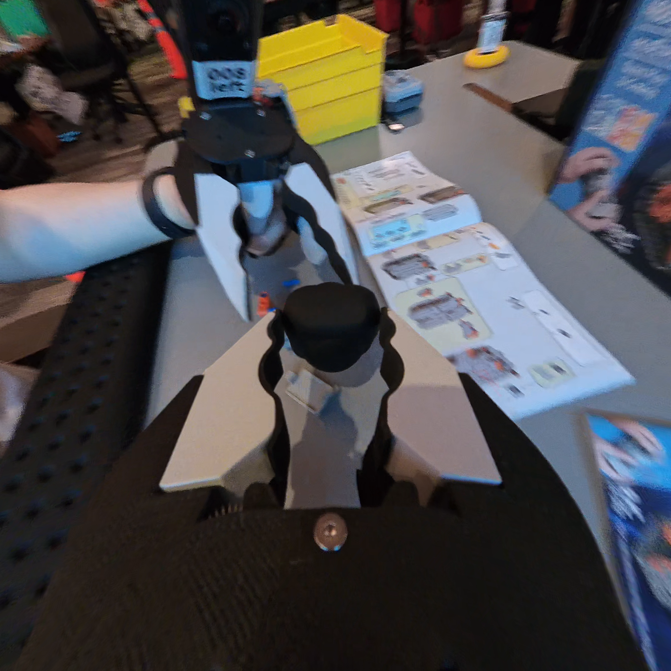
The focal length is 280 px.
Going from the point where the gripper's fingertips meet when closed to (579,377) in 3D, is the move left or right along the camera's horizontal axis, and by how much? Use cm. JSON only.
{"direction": "right", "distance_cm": 16.6}

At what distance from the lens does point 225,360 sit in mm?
98

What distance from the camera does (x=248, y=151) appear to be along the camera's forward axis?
0.195 meters

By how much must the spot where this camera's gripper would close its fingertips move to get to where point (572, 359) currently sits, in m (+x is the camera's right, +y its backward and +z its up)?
(0.168, -0.044, -0.030)

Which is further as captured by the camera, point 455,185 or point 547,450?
point 455,185

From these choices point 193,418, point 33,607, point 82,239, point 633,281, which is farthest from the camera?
point 82,239

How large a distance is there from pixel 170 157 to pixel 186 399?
62.4cm

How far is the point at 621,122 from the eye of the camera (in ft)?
0.681

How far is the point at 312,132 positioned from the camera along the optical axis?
43.5 cm

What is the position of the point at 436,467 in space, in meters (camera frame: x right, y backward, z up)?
(0.023, -0.064, -0.030)

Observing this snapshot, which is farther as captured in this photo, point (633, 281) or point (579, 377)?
point (633, 281)

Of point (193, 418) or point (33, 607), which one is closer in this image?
point (193, 418)

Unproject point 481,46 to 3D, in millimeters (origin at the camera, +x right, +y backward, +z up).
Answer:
(260, -502, 515)

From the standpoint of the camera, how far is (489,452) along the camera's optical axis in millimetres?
68

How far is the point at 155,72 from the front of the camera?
4121 mm

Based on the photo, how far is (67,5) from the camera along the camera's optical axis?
2.202m

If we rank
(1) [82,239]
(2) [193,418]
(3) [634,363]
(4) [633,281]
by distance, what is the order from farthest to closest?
(1) [82,239]
(4) [633,281]
(3) [634,363]
(2) [193,418]

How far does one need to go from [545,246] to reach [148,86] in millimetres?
5470

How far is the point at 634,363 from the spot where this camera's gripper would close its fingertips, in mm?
209

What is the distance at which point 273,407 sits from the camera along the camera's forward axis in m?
0.080

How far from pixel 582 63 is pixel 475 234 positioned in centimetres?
26.7

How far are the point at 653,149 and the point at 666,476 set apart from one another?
213 millimetres

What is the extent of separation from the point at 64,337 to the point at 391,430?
0.332 m

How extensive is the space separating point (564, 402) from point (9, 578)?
34.8cm

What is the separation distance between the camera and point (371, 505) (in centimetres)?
17.0

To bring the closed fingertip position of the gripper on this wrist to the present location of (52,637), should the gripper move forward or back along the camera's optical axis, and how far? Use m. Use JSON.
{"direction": "back", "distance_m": 0.111}

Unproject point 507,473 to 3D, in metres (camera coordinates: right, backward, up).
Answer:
(0.039, -0.063, -0.031)
